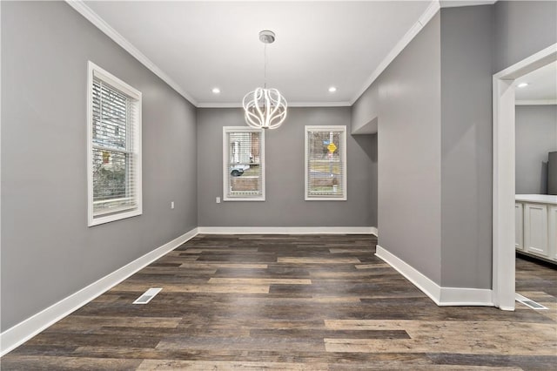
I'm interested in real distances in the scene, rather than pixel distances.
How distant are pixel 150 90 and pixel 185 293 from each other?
284 cm

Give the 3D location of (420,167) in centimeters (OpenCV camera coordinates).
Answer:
(152, -19, 274)

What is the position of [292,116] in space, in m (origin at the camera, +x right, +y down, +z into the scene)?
(0.31, -1.51, 5.62)

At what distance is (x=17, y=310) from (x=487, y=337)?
3460 mm

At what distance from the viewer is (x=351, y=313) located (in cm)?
228

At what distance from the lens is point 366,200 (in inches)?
221

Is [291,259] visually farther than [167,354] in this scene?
Yes

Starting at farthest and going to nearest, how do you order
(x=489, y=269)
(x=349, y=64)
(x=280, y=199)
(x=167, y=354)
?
(x=280, y=199)
(x=349, y=64)
(x=489, y=269)
(x=167, y=354)

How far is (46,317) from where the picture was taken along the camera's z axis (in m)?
2.07

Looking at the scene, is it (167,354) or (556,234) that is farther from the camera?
(556,234)

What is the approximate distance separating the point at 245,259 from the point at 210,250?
86 cm

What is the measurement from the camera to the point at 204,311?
2324 millimetres

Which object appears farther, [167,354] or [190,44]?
[190,44]

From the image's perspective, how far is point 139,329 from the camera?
2035 millimetres

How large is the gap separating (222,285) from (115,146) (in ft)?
6.70

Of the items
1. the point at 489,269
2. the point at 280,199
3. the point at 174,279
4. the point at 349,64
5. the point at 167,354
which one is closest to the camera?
the point at 167,354

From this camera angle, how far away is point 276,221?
5.69 meters

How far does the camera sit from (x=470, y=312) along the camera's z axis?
7.50 feet

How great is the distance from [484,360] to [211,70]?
14.2ft

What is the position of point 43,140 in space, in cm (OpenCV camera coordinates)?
(-188, -36, 205)

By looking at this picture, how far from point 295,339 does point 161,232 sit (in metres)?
2.94

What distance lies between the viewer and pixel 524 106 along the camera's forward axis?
4.57 m

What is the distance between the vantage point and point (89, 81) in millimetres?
2514
